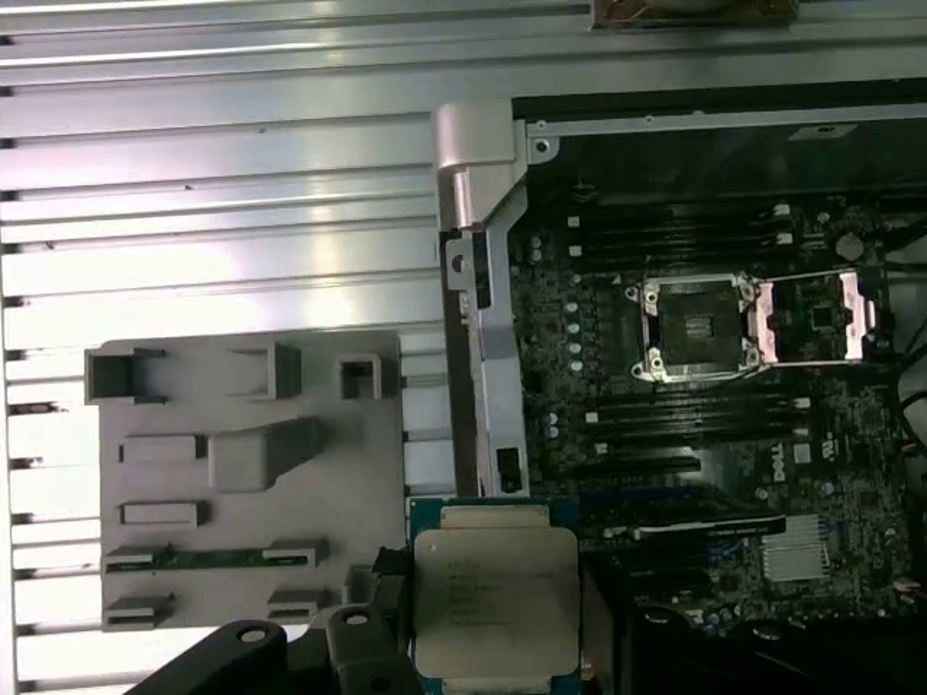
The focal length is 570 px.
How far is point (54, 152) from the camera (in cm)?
42.6
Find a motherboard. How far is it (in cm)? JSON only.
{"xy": [710, 384], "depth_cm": 40.8}
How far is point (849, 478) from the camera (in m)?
0.408
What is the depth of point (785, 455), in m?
0.408
